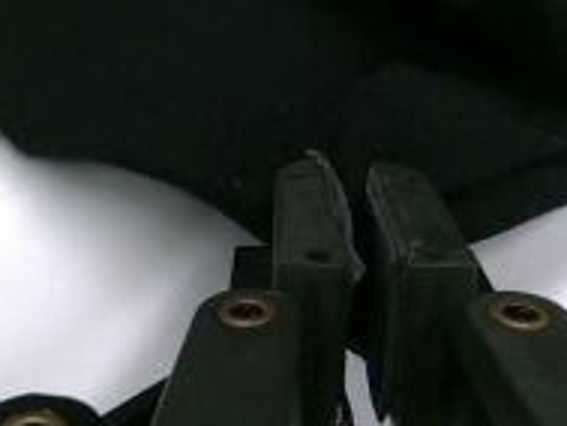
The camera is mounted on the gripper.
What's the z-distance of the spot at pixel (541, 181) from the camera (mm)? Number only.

141

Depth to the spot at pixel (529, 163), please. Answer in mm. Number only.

141

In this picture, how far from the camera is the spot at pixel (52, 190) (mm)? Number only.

142

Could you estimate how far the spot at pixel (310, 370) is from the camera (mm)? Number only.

86

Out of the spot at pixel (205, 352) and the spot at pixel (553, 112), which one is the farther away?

spot at pixel (553, 112)

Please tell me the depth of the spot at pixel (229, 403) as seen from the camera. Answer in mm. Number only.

62

